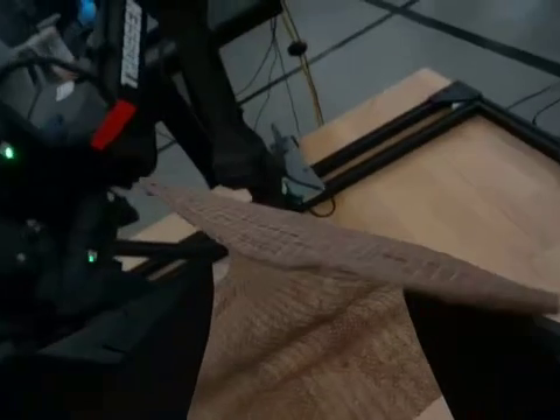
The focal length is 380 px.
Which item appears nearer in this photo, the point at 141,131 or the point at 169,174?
the point at 141,131

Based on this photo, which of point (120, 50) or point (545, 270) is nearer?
point (120, 50)

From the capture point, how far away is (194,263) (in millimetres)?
630

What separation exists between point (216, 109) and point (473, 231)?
1.234ft

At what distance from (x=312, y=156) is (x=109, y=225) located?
0.462 metres

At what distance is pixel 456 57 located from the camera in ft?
6.629

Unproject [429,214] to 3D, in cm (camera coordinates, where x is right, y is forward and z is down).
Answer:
(21.1, 53.3, 0.6)

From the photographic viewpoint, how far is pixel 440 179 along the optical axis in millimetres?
566

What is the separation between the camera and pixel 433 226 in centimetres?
52.0

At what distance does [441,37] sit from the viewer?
7.196 feet

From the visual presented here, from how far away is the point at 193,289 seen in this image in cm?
8.5

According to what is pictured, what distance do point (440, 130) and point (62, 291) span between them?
581 mm

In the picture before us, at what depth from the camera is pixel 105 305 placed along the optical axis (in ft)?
0.781

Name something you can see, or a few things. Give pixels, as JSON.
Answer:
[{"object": "strip", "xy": [305, 343]}]

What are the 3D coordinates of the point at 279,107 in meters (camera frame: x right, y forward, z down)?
(-0.005, 2.399, -0.649)

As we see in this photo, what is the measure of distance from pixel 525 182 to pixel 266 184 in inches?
13.96

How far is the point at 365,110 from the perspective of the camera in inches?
28.63

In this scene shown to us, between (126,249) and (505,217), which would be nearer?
(505,217)
